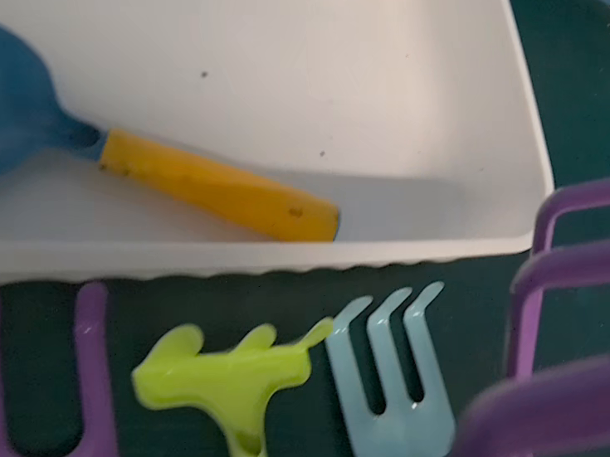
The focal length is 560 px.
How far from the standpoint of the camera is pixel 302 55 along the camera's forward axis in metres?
0.320

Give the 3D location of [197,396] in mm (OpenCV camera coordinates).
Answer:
(-38, 62, 246)

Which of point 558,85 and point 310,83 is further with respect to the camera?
point 558,85

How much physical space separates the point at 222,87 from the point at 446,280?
15.6 cm

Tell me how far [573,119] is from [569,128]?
0.038ft

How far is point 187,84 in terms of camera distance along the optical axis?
28.5cm

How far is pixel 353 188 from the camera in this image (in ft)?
1.021

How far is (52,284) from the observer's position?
243 millimetres

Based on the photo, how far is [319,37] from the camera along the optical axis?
1.078 ft

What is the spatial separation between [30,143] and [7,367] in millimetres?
75

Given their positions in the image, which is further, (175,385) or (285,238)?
(285,238)

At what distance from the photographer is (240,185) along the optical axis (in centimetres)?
26.5

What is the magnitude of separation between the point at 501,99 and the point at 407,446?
0.620ft

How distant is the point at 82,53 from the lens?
0.878 ft

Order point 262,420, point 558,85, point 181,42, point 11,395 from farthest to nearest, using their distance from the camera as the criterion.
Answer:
1. point 558,85
2. point 181,42
3. point 262,420
4. point 11,395

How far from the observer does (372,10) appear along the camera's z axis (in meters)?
0.353

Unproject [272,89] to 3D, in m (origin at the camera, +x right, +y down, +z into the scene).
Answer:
(-0.013, -0.067, 0.305)

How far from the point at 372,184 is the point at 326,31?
88 millimetres

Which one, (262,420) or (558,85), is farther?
(558,85)

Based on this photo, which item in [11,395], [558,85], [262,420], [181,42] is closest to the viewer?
[11,395]

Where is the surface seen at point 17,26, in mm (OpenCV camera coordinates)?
(-102, -73, 259)

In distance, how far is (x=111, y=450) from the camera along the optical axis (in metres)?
0.232

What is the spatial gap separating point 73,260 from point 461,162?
0.219m
